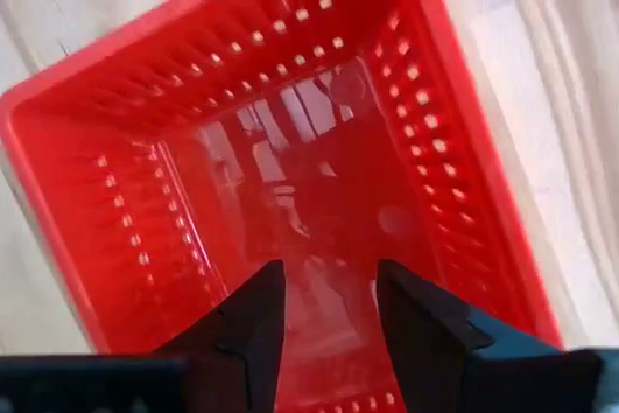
L/R of the red basket at column 268, row 152 w.r.t. gripper	left
the red basket at column 268, row 152 ahead of fingertips along the gripper's axis (m)	0.06
EE-frame vertical error the red basket at column 268, row 152 (m; use signs: + is down)	-0.02
